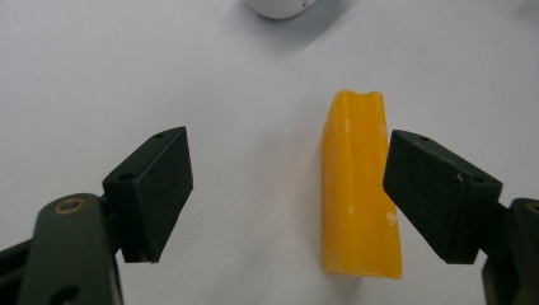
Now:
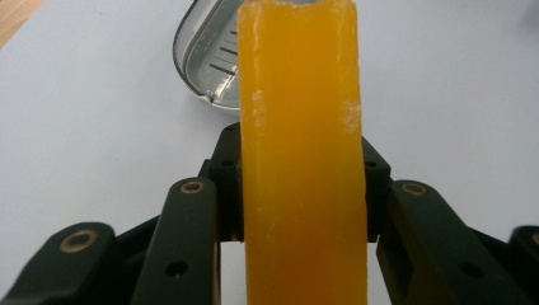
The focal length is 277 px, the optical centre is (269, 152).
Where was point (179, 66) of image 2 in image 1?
out of view
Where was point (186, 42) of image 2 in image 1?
out of view
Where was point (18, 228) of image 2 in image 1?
[56, 69]
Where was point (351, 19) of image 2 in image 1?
moved
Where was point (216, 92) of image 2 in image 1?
out of view
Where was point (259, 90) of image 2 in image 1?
moved
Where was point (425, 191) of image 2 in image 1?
on the gripper
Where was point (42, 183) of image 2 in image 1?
[90, 42]
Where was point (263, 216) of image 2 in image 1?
moved
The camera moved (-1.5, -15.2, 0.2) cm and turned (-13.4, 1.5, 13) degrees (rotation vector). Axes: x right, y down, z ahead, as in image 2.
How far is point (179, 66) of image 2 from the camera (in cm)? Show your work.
Same point in image 1: out of view, so can't triangulate
Estimated depth ≈ 19.7 cm
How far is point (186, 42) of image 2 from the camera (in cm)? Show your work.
Same point in image 1: out of view, so can't triangulate
Estimated depth ≈ 20.7 cm
